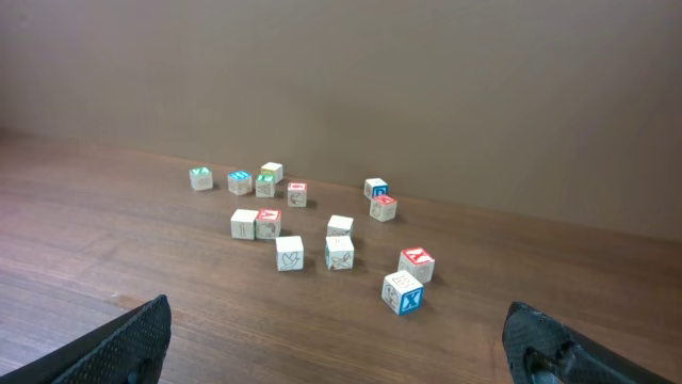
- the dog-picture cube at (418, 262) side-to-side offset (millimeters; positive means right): 90
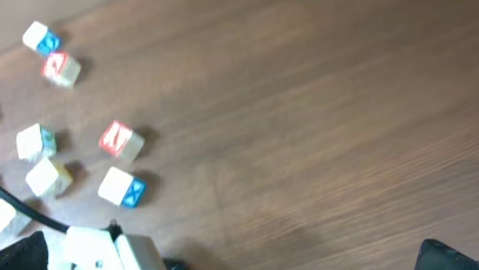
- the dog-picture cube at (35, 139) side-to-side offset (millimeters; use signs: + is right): -228
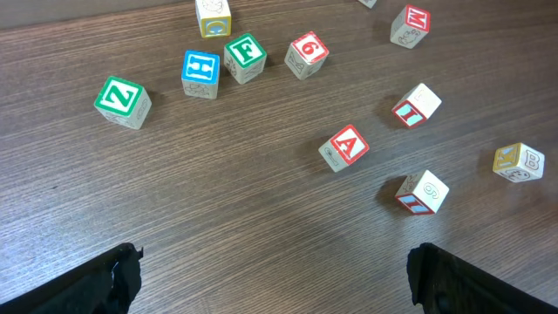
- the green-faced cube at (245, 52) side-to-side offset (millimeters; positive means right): -31
